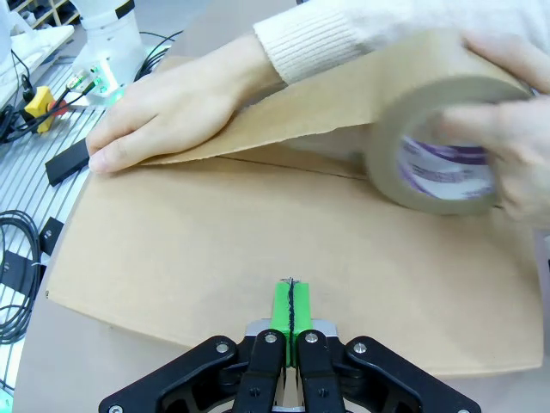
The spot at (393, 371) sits 8 cm from the camera.
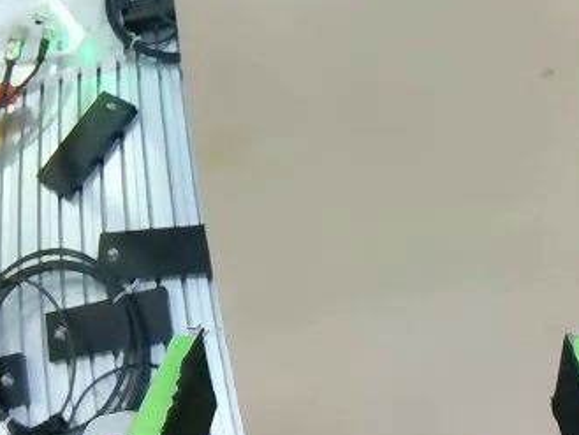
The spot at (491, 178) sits 55 cm from the camera.
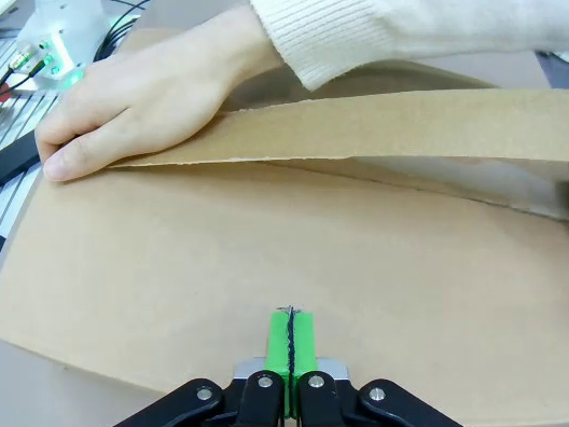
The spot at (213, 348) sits 15 cm from the camera.
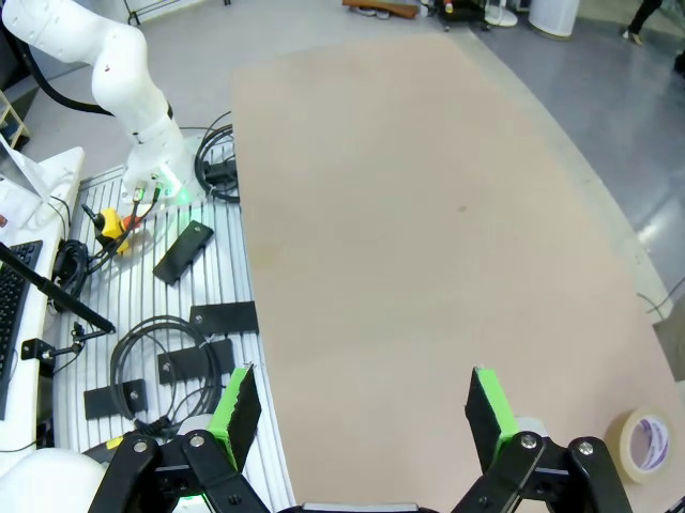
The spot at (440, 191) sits 63 cm from the camera.
